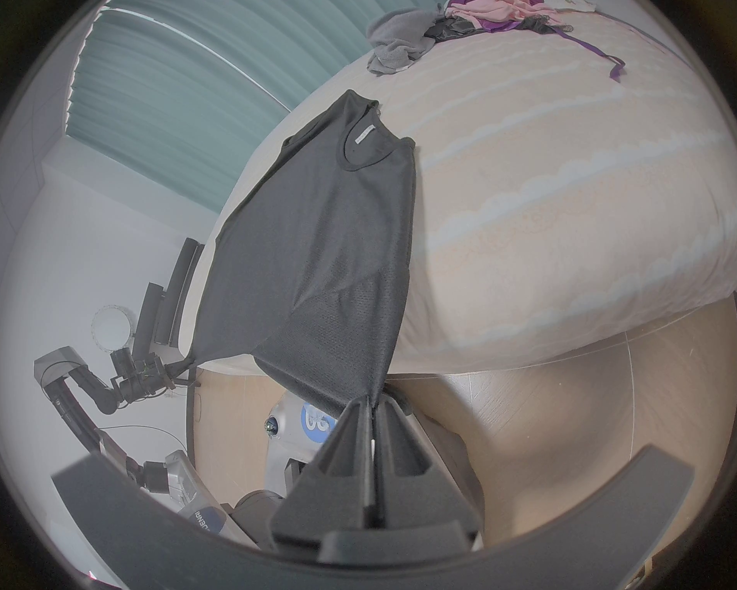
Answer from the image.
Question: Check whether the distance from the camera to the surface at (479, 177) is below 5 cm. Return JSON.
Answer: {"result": false}

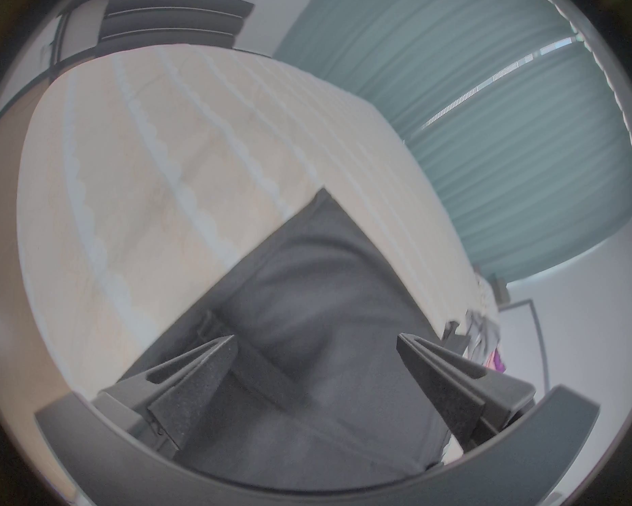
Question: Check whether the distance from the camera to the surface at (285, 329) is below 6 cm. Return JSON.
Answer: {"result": false}

